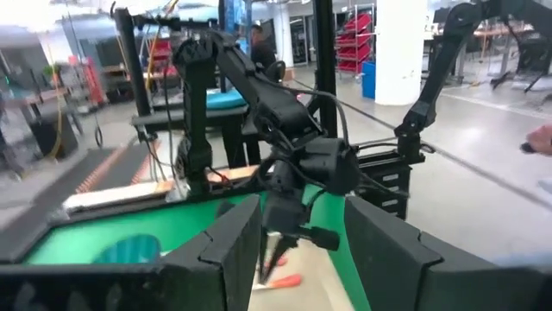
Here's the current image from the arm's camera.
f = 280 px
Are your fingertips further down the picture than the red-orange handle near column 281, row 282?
No.

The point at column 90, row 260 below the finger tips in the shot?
Yes.

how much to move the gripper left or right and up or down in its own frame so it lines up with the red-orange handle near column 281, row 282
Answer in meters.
It's 0.006 meters to the left and 0.301 meters down in the gripper's frame.

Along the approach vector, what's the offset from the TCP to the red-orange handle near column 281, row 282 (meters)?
0.273 meters in the pointing direction.

